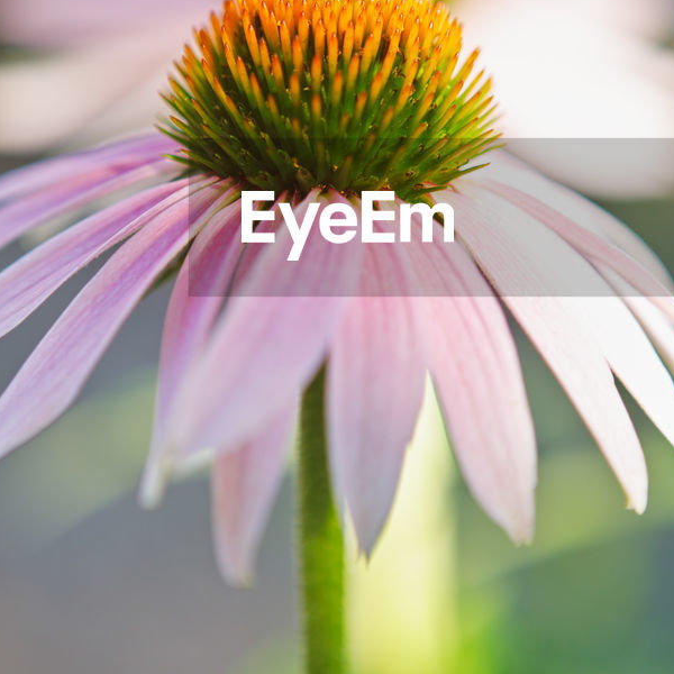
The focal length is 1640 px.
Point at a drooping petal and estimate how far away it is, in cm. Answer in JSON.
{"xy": [558, 344], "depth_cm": 14.9}
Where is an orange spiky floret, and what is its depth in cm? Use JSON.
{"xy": [330, 89], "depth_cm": 16.5}
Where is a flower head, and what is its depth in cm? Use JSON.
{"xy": [334, 287], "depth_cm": 14.5}
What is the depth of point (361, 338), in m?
0.142
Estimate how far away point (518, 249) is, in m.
0.159
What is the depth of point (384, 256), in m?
0.154
